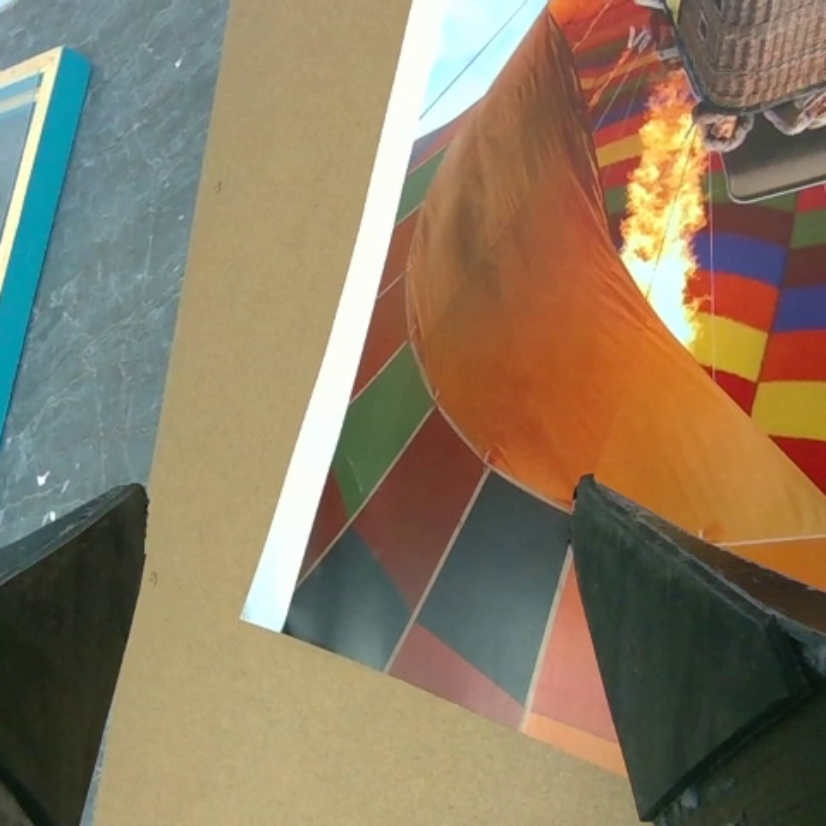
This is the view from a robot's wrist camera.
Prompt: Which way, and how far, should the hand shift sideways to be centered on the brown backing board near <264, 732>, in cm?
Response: The left-right offset of the brown backing board with respect to the end effector is 3.4 cm left.

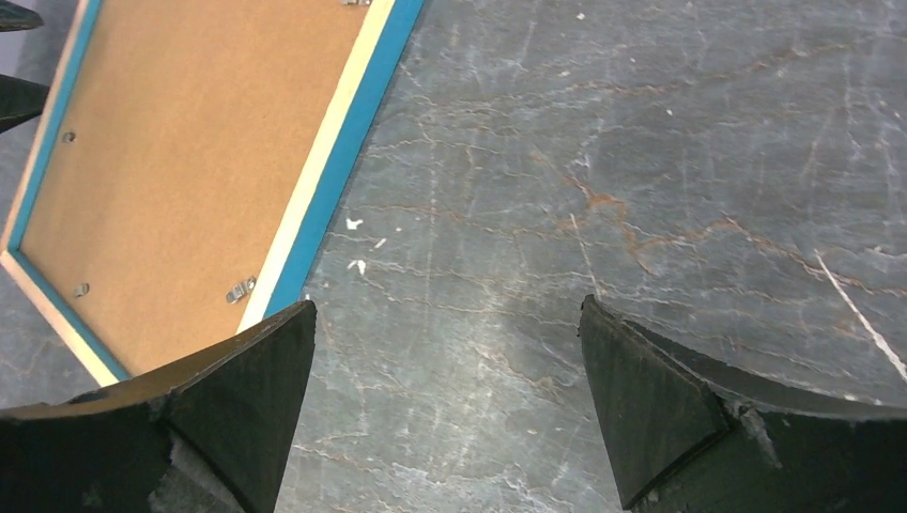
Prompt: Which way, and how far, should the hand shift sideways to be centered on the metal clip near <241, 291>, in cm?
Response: The left-right offset of the metal clip near <241, 291> with respect to the end effector is 13.2 cm left.

